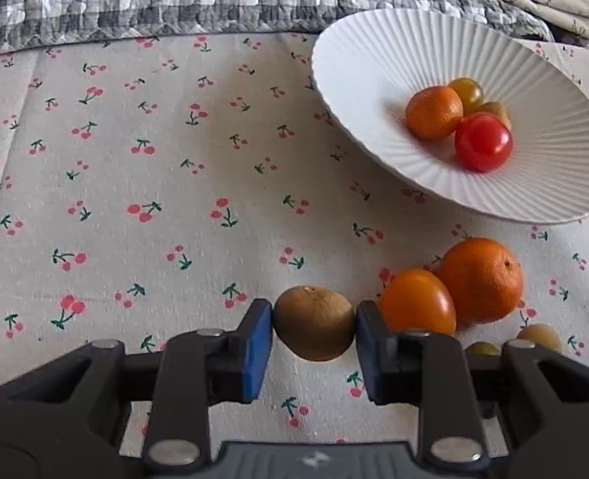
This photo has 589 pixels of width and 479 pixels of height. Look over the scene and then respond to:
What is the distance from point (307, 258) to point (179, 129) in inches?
4.58

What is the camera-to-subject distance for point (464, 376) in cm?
8.3

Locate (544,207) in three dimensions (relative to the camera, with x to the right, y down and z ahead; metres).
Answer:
(0.139, -0.016, 0.241)

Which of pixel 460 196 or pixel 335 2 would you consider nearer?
pixel 460 196

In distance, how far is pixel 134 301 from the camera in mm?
212

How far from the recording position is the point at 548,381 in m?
0.084

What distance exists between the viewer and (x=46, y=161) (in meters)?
0.253

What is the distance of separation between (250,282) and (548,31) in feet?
1.351

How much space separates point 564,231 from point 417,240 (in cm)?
10.7

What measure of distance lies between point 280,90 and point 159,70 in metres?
0.087

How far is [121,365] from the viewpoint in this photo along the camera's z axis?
0.308 feet

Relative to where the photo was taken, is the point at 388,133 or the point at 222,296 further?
the point at 388,133

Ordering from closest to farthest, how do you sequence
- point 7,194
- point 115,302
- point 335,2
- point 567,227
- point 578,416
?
point 578,416 < point 115,302 < point 7,194 < point 567,227 < point 335,2

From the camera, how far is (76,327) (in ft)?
0.653

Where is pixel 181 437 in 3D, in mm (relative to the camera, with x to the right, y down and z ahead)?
(-17, 30, 68)

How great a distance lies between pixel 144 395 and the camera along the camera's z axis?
0.316 ft

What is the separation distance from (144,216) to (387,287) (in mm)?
127

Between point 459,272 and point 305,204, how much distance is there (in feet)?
0.296

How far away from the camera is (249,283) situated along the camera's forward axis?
0.739 ft

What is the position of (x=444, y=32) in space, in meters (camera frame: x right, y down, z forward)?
(0.117, -0.161, 0.340)

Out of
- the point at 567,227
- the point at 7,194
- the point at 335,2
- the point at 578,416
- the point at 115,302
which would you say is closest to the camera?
the point at 578,416

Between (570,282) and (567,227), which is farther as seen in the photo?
(567,227)

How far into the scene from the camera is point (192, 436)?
0.223 ft
